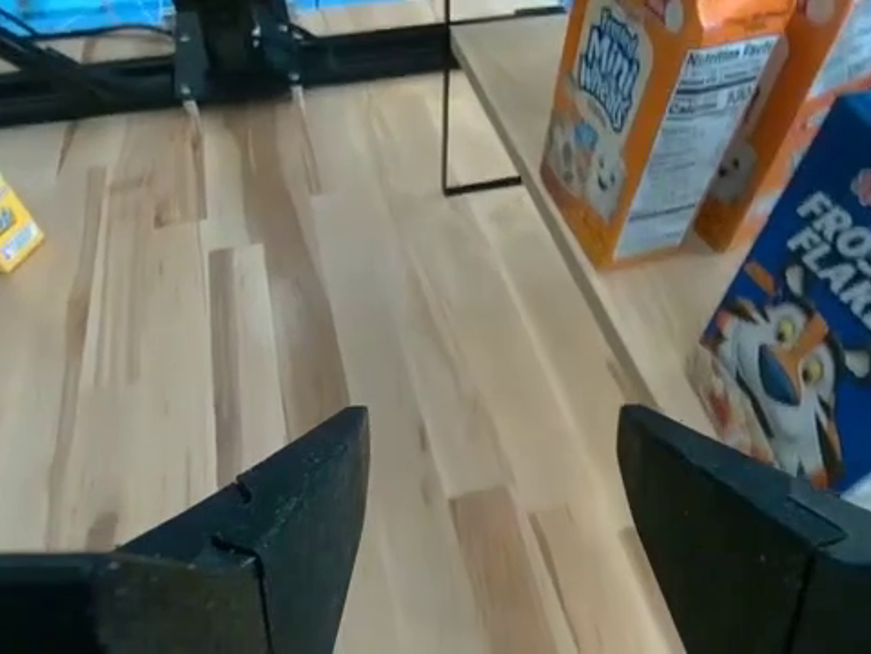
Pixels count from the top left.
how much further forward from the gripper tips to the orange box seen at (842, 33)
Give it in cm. Roughly 12.1 cm ahead of the tips.
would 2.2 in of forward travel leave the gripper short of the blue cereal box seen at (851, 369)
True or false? false
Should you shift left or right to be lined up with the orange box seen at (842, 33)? Right for the orange box seen at (842, 33).
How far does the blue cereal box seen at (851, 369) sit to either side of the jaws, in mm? Best guess: 95 mm to the right.
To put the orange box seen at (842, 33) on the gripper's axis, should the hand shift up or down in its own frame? The gripper should go up.
